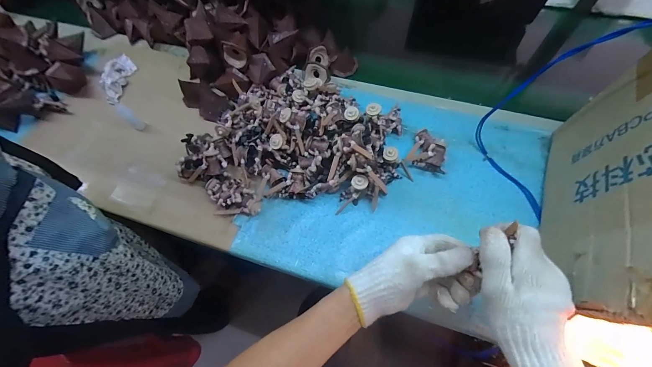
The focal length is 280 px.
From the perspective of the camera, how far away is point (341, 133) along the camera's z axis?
1.733ft

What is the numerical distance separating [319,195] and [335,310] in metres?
0.221

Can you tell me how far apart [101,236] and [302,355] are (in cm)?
34.5

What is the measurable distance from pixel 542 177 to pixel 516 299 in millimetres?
339

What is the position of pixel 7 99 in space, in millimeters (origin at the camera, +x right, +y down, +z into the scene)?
(-662, -175, 586)

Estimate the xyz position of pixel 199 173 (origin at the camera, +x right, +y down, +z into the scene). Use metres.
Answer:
(-0.231, -0.019, 0.515)

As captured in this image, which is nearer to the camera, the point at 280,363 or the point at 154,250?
the point at 280,363

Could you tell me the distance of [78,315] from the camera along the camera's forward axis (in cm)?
42.3

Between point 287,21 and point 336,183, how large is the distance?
0.418 meters

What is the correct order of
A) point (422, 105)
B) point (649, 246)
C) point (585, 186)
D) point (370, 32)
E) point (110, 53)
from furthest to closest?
point (370, 32), point (110, 53), point (422, 105), point (585, 186), point (649, 246)

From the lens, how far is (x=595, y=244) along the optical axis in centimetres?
34.7

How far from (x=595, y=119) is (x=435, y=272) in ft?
1.180

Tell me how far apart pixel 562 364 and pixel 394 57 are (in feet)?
2.434

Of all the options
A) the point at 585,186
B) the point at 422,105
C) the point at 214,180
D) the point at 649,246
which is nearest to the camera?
the point at 649,246

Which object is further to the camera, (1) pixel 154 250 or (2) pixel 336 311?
(1) pixel 154 250

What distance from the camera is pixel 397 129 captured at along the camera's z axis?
55.6 centimetres

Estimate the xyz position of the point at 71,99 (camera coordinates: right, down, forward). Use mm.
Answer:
(-586, -193, 650)

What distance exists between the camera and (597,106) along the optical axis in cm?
43.2

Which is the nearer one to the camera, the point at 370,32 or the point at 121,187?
the point at 121,187

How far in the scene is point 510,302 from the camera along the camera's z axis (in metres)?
0.275

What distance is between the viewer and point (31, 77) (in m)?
0.636

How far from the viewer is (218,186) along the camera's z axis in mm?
510

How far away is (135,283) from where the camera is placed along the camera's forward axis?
0.486 metres
